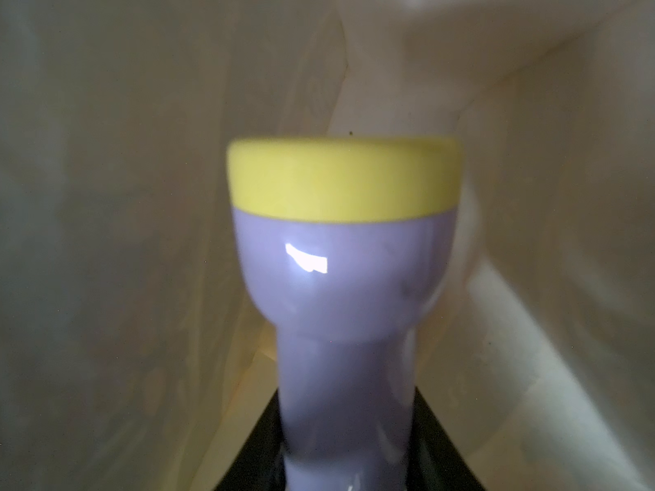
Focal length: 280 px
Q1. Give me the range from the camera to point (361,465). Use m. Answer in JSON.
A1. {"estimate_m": 0.067}

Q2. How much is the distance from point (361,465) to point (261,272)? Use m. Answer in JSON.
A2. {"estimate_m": 0.050}

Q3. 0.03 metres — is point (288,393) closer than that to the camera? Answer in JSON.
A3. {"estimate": false}

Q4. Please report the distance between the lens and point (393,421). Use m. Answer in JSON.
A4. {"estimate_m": 0.067}

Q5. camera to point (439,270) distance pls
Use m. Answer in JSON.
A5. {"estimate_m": 0.062}

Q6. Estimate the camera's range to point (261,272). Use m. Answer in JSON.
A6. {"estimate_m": 0.062}

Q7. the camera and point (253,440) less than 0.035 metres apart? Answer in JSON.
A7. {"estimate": false}

